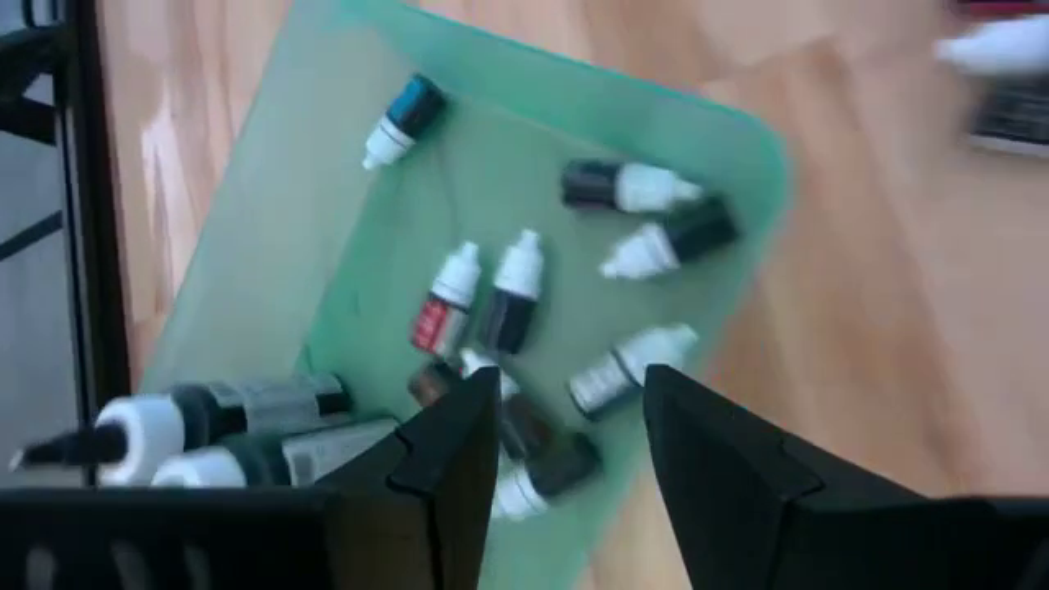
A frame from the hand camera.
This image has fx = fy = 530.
If you push the green tray near (330, 238) toward the centre of the photo, on which side of it are you, left or right?
left
Should a gripper that must stay clear of the white cap near (205, 467) avoid moving right from the small dark food coloring bottle near (417, 105), as seen by the camera?
no
Is it wrong to say the white cap near (205, 467) isn't to the left of the small dark food coloring bottle near (417, 105)?
yes
In OpenGL-style texture coordinates with v = 0 at the bottom of the image, which has the smaller v, the small dark food coloring bottle near (417, 105) or the white cap near (205, 467)?
the white cap
